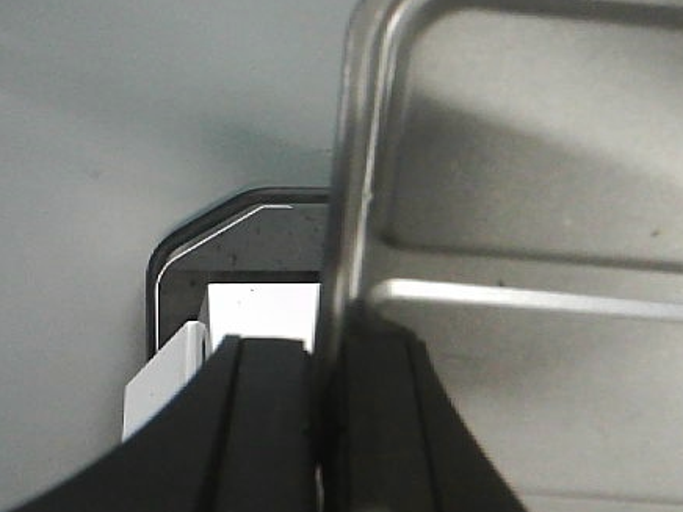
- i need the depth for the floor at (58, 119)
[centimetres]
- I'd say 87.5 cm.
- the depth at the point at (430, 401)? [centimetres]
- Maybe 10.1 cm.
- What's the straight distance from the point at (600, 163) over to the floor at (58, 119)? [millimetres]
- Around 851 mm.
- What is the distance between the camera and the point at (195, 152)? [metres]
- Roughly 0.901 m from the viewpoint.
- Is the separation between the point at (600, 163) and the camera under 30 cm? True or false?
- True
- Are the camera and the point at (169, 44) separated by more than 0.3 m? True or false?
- True
